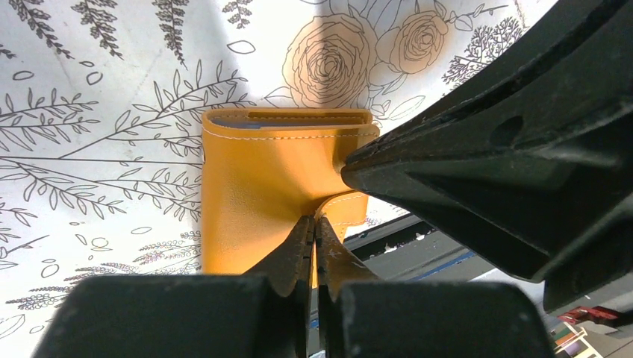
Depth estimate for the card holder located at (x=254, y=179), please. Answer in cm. 12.7
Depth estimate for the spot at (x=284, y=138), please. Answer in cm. 12.2
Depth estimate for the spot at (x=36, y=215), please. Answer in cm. 11.7
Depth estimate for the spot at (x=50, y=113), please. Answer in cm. 9.9
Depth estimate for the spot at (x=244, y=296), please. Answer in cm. 3.3
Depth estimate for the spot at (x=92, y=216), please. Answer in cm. 12.7
